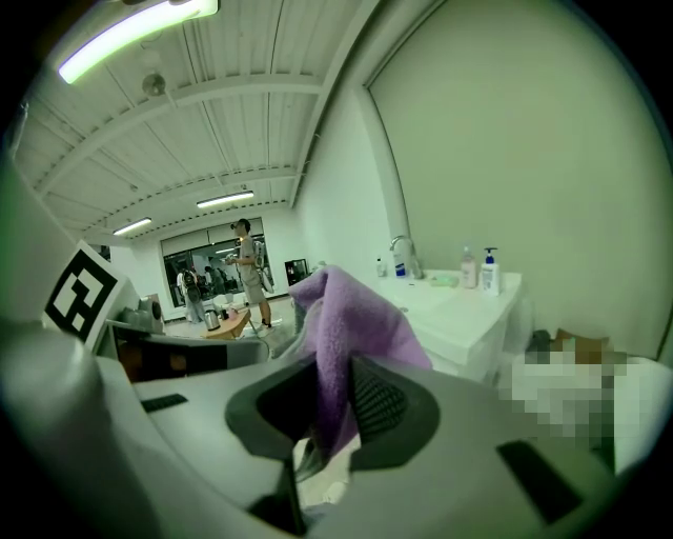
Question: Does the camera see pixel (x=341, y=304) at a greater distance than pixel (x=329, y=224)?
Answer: No

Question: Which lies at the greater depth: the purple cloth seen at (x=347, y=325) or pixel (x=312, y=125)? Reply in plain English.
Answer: Pixel (x=312, y=125) is deeper.

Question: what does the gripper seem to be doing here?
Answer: it seems to be holding up a piece of fabric near a sink.

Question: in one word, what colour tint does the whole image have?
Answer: green

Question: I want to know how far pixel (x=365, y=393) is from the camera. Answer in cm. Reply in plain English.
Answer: 7.7 cm.

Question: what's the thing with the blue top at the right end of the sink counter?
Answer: it's a white pump bottle, probably for soap or lotion.

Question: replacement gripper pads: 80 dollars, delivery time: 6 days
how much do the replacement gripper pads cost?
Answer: the replacement gripper pads cost 80 dollars.

